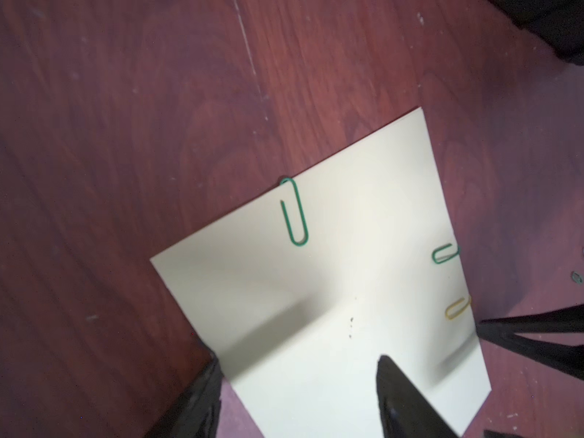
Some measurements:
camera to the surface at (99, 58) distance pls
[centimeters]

7.9 cm.

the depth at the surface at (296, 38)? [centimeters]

10.5 cm.

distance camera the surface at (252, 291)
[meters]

0.102 m.

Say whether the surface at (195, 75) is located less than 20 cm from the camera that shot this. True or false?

True.

